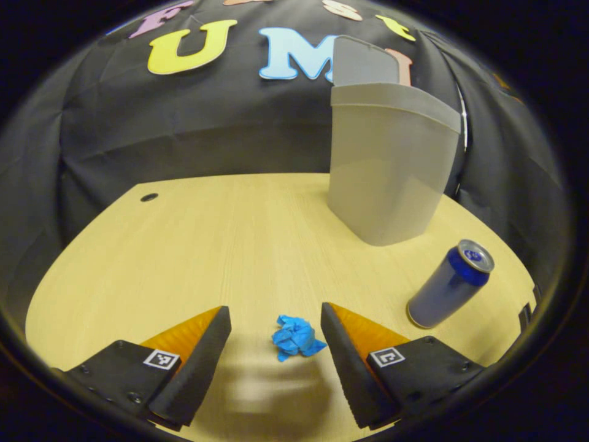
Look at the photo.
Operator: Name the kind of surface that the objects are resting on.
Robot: A light wooden table.
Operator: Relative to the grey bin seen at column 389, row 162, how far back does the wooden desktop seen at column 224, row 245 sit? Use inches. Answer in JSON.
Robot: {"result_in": 1.7}
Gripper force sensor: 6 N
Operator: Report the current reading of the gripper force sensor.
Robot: The gripper force sensor reads 6 N.
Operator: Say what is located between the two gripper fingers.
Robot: A crumpled blue item is between the two gripper fingers.
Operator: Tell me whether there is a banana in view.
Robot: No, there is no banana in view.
